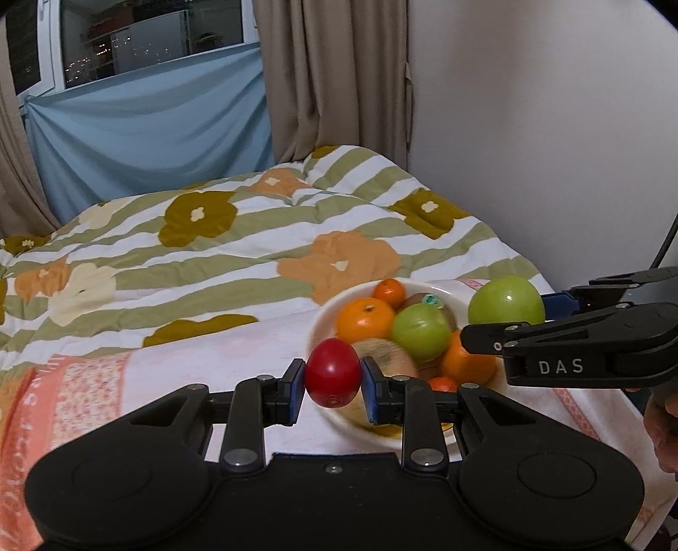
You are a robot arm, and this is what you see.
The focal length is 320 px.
### Compared with the surface at <469, 343>, is the surface at <277, 233> farther from the camera?
yes

### Compared with the surface at <589, 359>, is the surface at <116, 192> farther from the camera?
yes

### Compared with the surface at <518, 88>, is the surface at <247, 437> farther from the camera?
no

### What's the camera depth reading for the surface at <157, 236>? Tell me briefly.
Roughly 83.4 cm.

### Checking: how far is the surface at <277, 233> from the surface at <589, 359>? Tell me briefly.
Around 77.2 cm, point to point.

